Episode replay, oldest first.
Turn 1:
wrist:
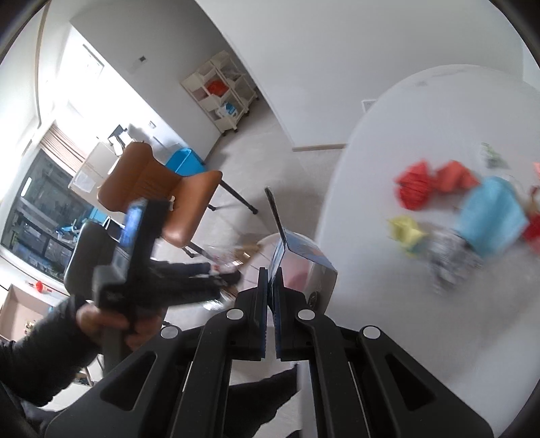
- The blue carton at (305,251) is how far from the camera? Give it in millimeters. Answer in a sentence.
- It's 131 millimeters away.
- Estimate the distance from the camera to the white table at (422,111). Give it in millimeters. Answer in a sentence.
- It's roughly 284 millimeters from the lens.
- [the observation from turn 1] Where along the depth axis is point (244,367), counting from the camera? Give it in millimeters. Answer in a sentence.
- The camera is 908 millimeters from point (244,367).
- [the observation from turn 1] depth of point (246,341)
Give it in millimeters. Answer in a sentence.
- That's 71 millimeters.
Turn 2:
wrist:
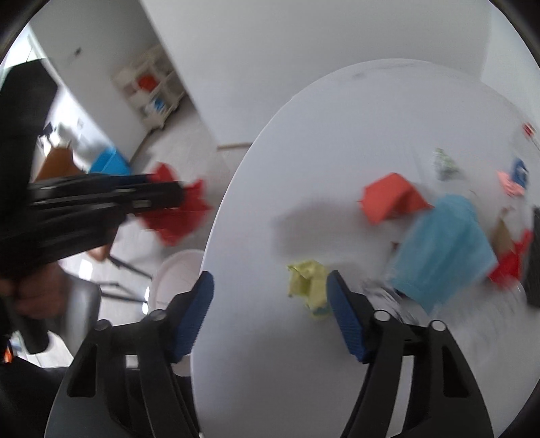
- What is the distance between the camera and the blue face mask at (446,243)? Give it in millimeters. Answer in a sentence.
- The blue face mask at (446,243) sits about 125 millimeters away.
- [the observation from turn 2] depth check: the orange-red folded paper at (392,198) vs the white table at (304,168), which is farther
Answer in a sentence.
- The white table sits farther back.
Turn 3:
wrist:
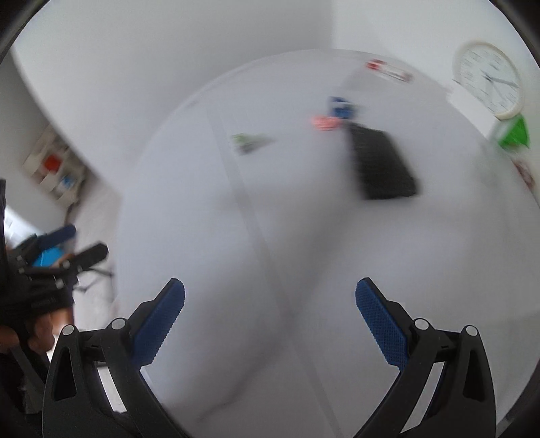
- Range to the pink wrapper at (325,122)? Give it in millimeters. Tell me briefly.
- Approximately 340 millimeters.
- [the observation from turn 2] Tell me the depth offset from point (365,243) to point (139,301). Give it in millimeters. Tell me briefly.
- Estimated 716 millimeters.
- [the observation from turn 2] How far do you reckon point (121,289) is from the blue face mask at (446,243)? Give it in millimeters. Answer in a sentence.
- I'd say 1554 millimeters.
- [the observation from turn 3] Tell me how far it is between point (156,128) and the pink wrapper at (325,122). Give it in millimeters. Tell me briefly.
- Around 1043 millimeters.
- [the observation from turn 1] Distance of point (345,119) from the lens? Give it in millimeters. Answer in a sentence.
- I'd estimate 1125 millimeters.
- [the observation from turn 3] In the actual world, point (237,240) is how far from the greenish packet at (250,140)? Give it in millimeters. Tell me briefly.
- About 191 millimeters.
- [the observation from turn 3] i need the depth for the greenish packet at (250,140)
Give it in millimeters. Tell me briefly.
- Estimated at 358 millimeters.
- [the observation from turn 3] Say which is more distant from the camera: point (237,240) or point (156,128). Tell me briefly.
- point (156,128)
